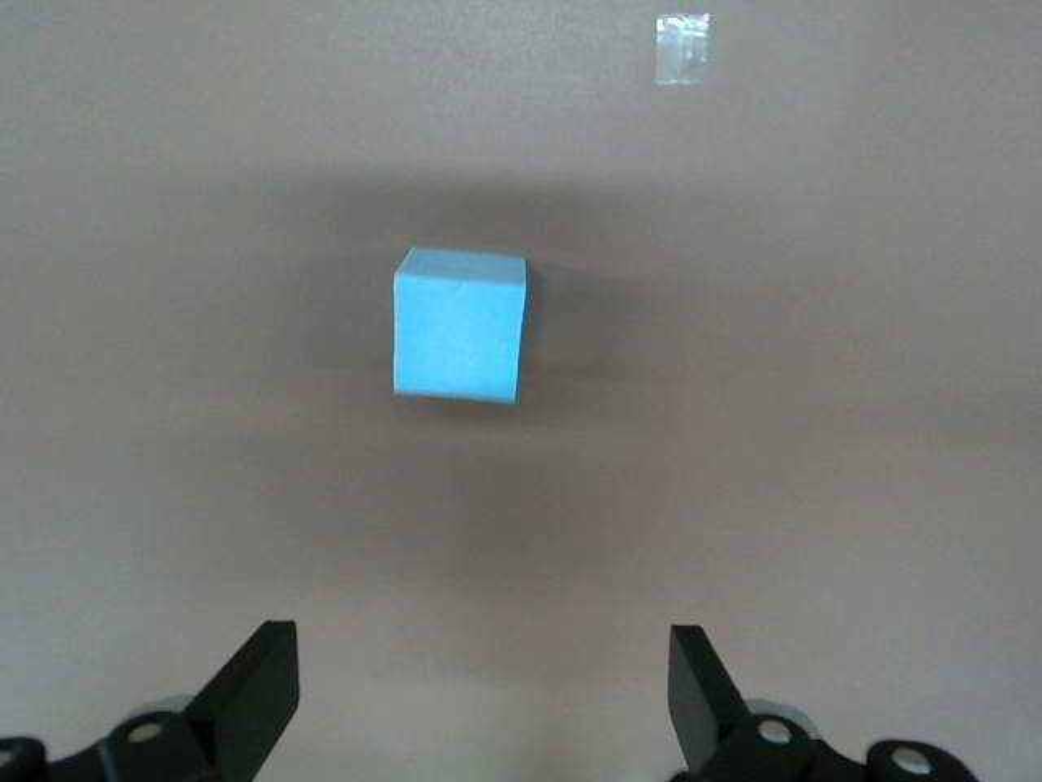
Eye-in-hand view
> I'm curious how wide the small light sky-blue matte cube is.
My estimate is 0.062 metres.
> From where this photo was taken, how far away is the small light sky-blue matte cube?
0.305 metres or so.
